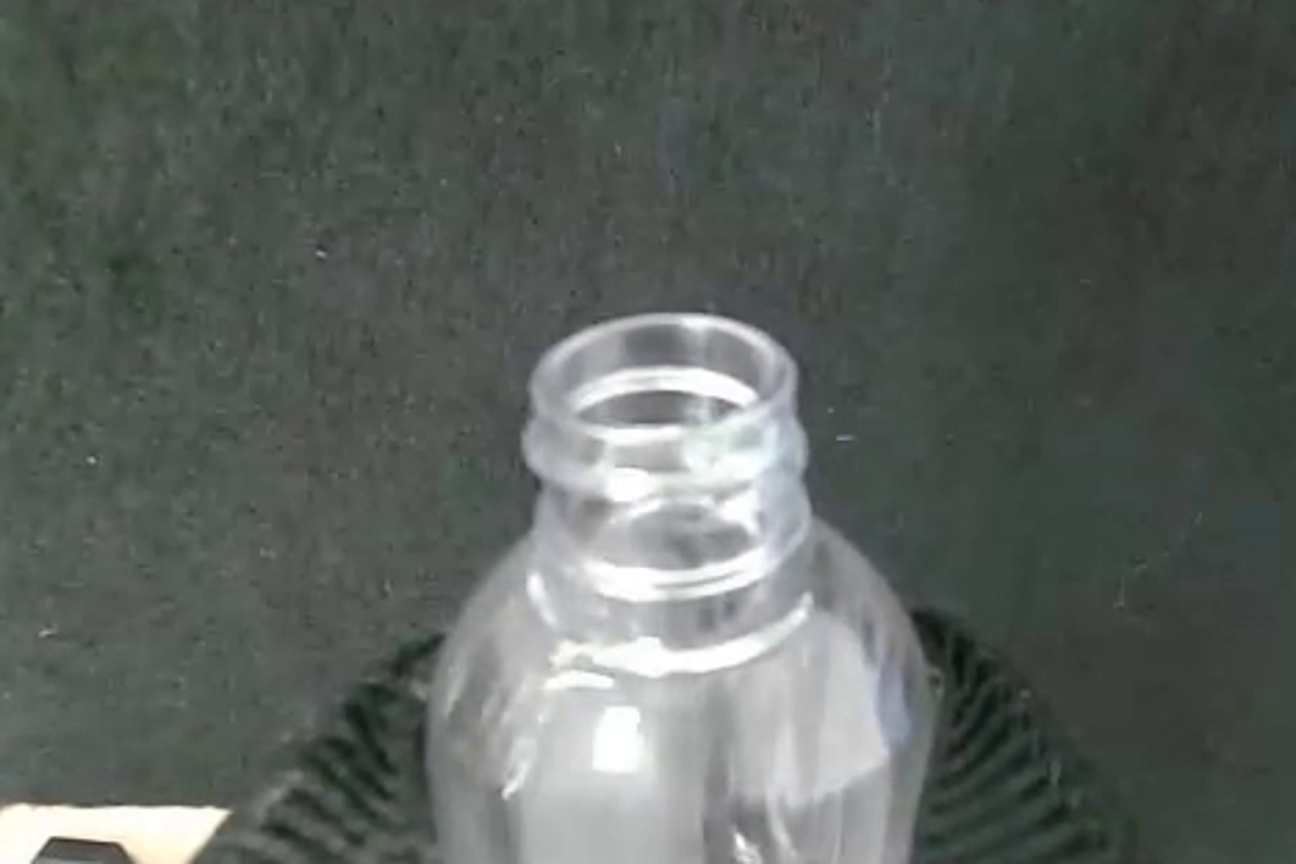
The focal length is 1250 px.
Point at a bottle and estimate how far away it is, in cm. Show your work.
Pixel: (682, 724)
Edges: (430, 740), (929, 740)
Size in the image = 929 - 430 = 499 px
Actual size ≈ 4.5 cm
Distance = focal length · actual size / size in the image = 1250 · 4.5 / 499 = 11.3 cm
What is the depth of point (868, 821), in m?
0.110
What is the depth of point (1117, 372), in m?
0.218
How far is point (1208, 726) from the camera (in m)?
0.243
